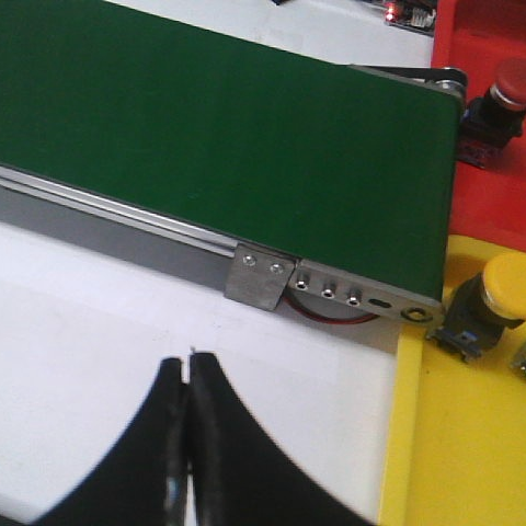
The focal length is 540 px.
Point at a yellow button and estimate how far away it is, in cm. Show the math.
Location: (510, 276)
Endpoints: (510, 252), (510, 318)
Apparent size = 318 − 252 = 66 px
Physical size ≈ 3.5 cm
Depth = focal length × physical size ÷ apparent size = 540 × 3.5 ÷ 66 = 28.6 cm
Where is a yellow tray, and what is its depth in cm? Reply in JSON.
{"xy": [461, 465], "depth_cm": 30.8}
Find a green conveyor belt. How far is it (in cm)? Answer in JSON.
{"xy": [293, 153], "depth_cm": 32.0}
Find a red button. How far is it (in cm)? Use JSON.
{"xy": [517, 73], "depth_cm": 35.2}
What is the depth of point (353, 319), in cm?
34.7
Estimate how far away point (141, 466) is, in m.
0.073
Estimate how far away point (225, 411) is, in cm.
8.8
